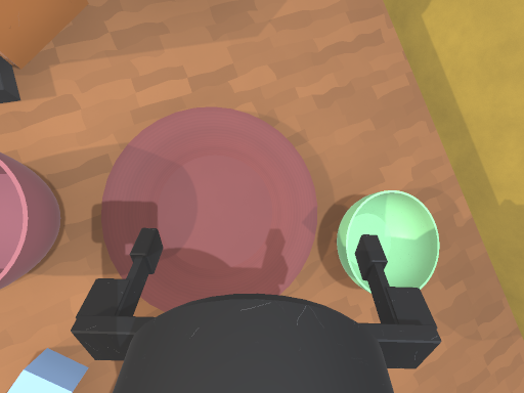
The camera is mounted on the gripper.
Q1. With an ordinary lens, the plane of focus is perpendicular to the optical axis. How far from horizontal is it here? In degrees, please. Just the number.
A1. 14

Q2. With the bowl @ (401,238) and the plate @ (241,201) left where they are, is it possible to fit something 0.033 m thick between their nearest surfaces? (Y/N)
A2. N

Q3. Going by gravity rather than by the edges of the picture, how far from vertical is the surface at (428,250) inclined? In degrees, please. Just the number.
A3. 6

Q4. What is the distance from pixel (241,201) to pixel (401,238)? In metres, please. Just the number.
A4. 0.150

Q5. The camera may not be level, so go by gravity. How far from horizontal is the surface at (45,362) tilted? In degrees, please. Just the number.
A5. 90

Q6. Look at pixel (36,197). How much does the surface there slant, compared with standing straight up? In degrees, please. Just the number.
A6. 2

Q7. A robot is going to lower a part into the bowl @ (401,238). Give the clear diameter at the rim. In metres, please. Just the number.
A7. 0.081

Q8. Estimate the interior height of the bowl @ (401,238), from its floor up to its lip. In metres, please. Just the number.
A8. 0.035

